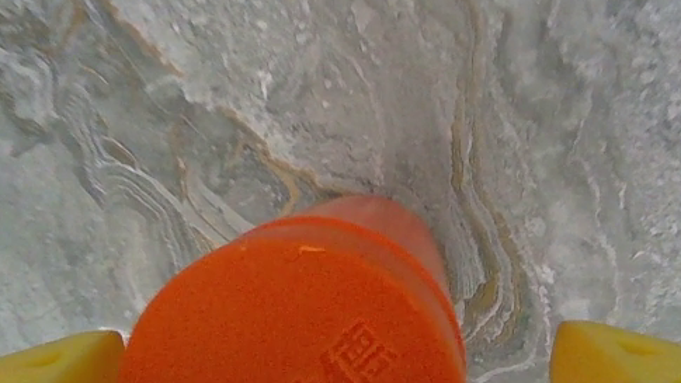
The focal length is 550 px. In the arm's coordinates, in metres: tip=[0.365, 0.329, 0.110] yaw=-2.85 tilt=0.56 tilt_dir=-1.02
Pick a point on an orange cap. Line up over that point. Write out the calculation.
Orange cap: at (298, 355)
Going straight down, the gripper lands at: (339, 352)
Offset right in the picture ~ -0.003 m
Offset up in the picture ~ 0.005 m
Picture right, in the arm's axes = (cos(yaw), sin(yaw)) = (cos(-2.85), sin(-2.85)) = (-0.958, -0.287)
Picture up, in the arm's axes = (-sin(yaw), cos(yaw)) = (0.287, -0.958)
Move = offset right * picture right + offset up * picture up = -0.003 * (-0.958, -0.287) + 0.005 * (0.287, -0.958) = (0.004, -0.004) m
Goal = tip + move = (0.365, 0.329) + (0.004, -0.004) = (0.369, 0.325) m
Distance to move = sqrt(0.004**2 + (-0.004)**2) = 0.006 m
Lined up to begin with (within 0.02 m)? 0.006 < 0.02, so yes
